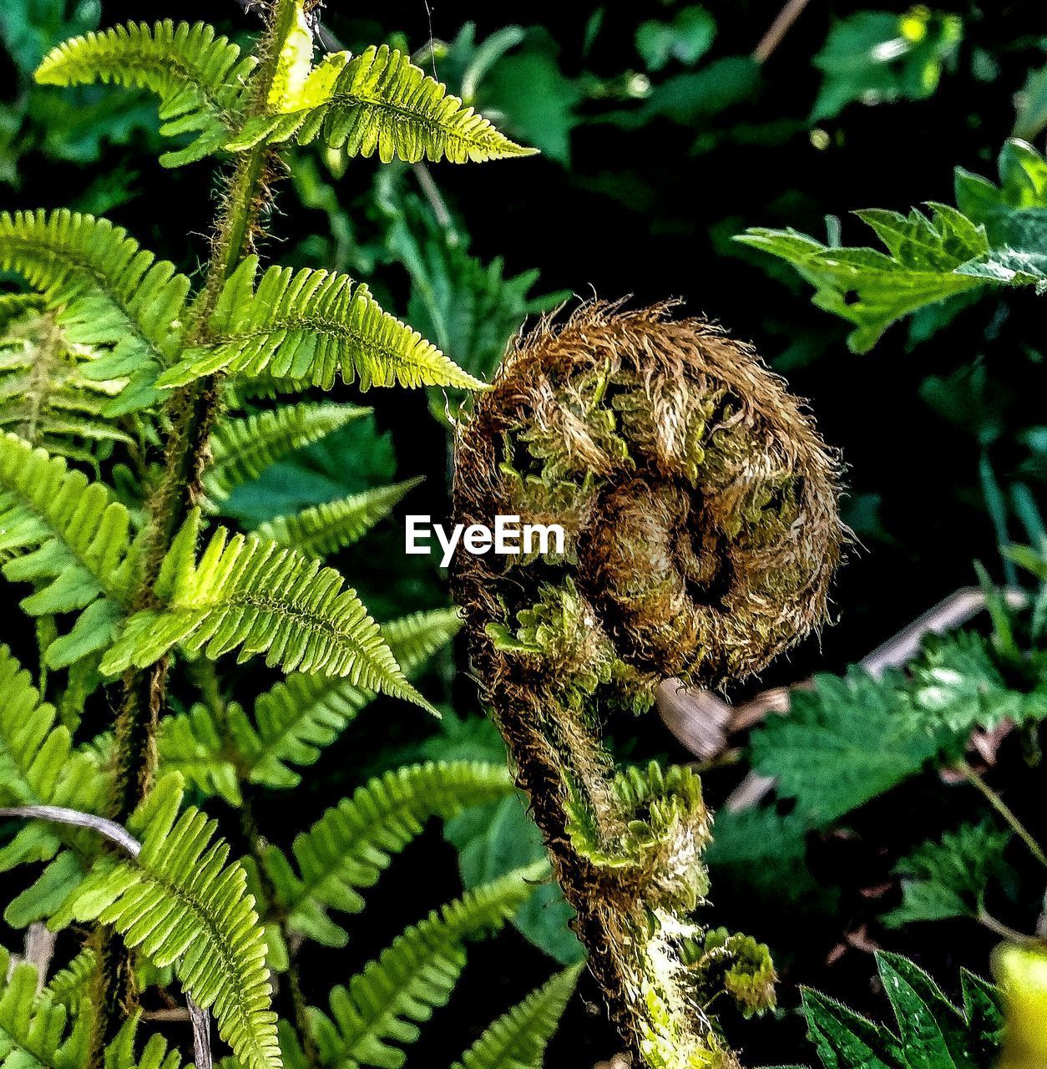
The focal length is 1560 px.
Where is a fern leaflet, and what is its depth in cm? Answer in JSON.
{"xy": [259, 614], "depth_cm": 30.2}
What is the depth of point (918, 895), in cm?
42.3
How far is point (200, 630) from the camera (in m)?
0.302
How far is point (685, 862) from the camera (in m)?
0.316
